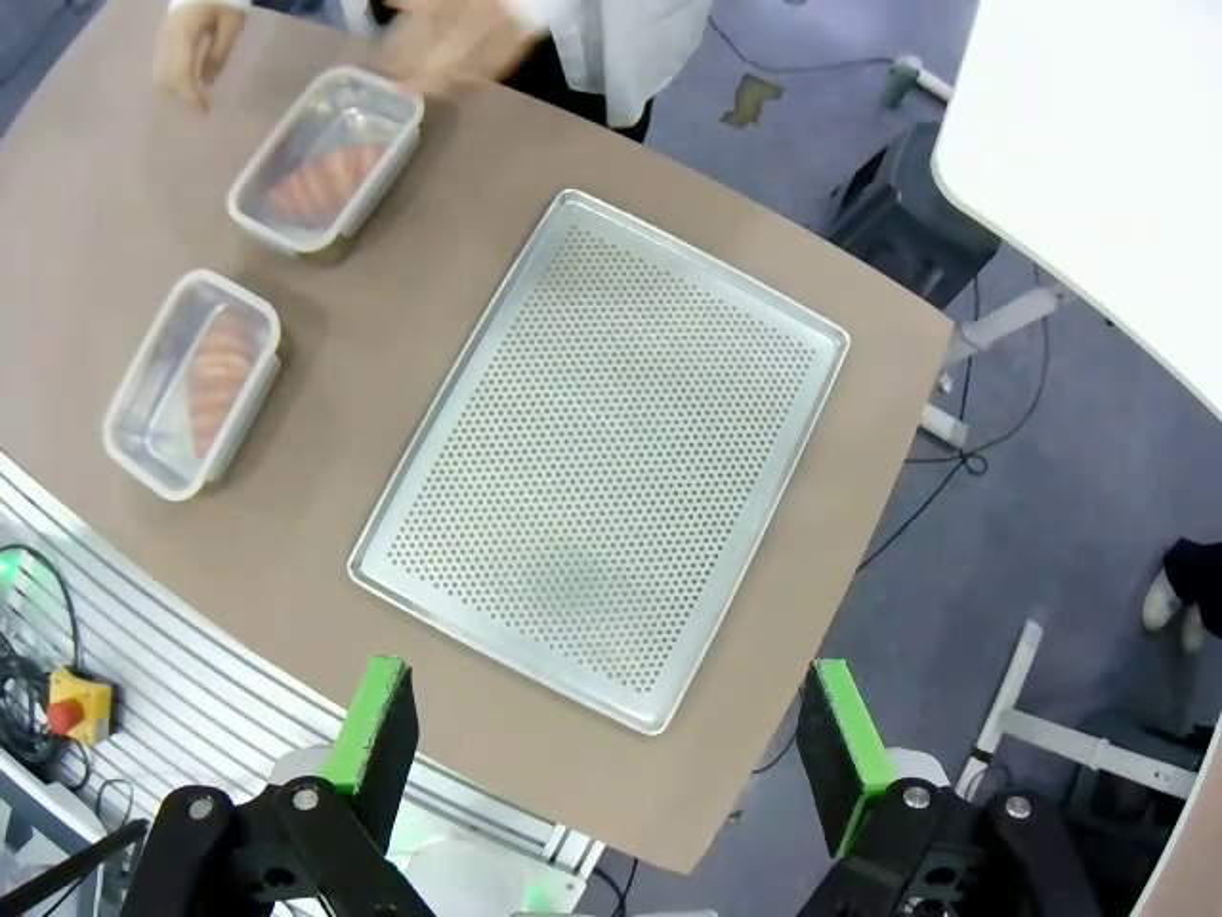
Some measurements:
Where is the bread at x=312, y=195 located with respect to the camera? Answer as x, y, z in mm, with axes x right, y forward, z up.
(-298, 602, 272)

